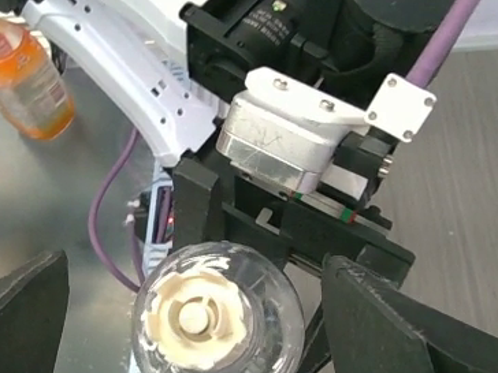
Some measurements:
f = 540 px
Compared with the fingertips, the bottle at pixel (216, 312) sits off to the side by 0.007 m to the right.
